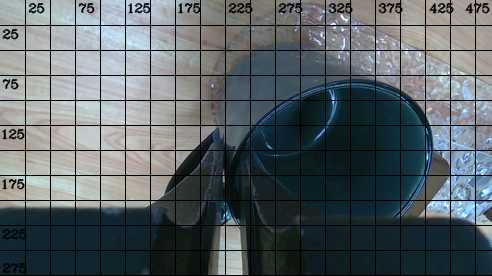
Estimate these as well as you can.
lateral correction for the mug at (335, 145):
right
